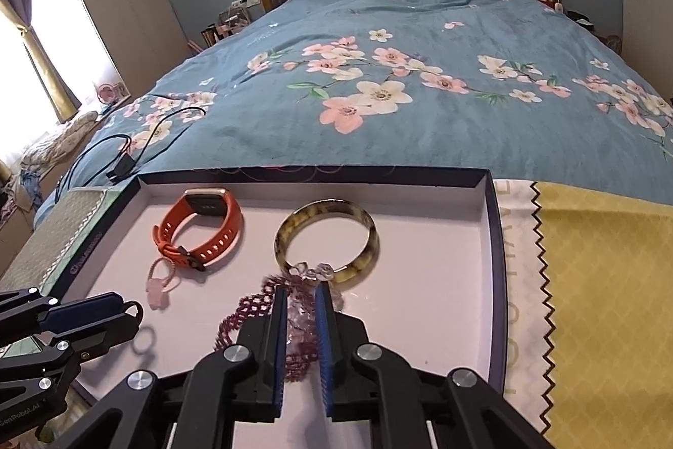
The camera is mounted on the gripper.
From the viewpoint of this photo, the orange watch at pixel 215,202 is 22.0 cm away.
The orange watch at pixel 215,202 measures 6.3 cm across.
